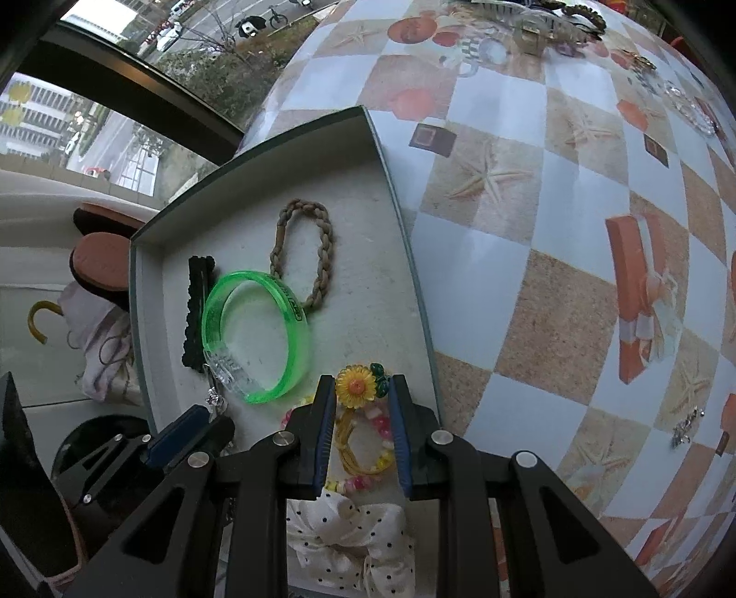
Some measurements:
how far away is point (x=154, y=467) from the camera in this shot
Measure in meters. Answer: 0.117 meters
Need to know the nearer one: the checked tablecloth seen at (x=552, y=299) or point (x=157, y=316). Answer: the checked tablecloth seen at (x=552, y=299)
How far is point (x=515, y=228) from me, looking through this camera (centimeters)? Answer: 12.7 centimeters
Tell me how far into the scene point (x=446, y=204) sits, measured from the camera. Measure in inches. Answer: 5.5 inches
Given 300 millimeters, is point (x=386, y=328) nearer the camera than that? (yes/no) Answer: yes
